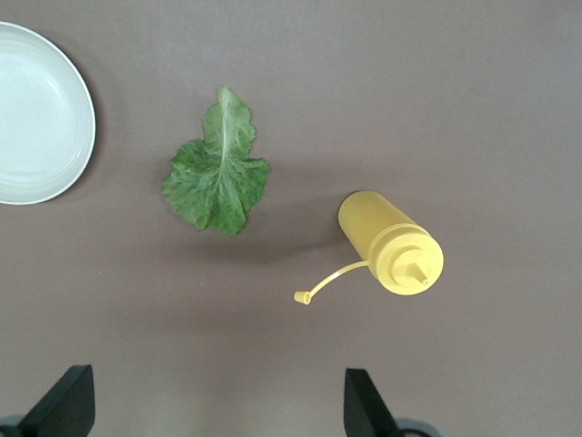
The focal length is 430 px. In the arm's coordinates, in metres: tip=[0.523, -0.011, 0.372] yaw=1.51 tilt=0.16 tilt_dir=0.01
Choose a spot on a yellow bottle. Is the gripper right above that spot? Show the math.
Yellow bottle: pixel (401, 255)
Going straight down, the gripper lands at: (236, 191)
Error right in the picture ≈ 0.146 m
Error up in the picture ≈ -0.026 m
Picture right, in the arm's axes = (cos(yaw), sin(yaw)) = (cos(1.51), sin(1.51)) = (0.061, 0.998)
Picture up, in the arm's axes = (-sin(yaw), cos(yaw)) = (-0.998, 0.061)
Move = error right * picture right + error up * picture up = 0.146 * (0.061, 0.998) + (-0.026) * (-0.998, 0.061) = (0.035, 0.144) m
Target = tip + move = (0.523, -0.011) + (0.035, 0.144) = (0.558, 0.133) m
Length of the move = sqrt(0.035^2 + 0.144^2) = 0.148 m
Lined up (within 0.02 m)? 0.148 >= 0.02, so no
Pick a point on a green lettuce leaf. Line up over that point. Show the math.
Green lettuce leaf: pixel (213, 185)
Going straight down, the gripper lands at: (236, 191)
Error right in the picture ≈ -0.027 m
Error up in the picture ≈ 0.008 m
Picture right, in the arm's axes = (cos(yaw), sin(yaw)) = (cos(1.51), sin(1.51)) = (0.061, 0.998)
Picture up, in the arm's axes = (-sin(yaw), cos(yaw)) = (-0.998, 0.061)
Move = error right * picture right + error up * picture up = -0.027 * (0.061, 0.998) + 0.008 * (-0.998, 0.061) = (-0.010, -0.026) m
Target = tip + move = (0.523, -0.011) + (-0.010, -0.026) = (0.513, -0.037) m
Length of the move = sqrt((-0.010)^2 + (-0.026)^2) = 0.028 m
Lined up already (within 0.02 m)? 0.028 >= 0.02, so no
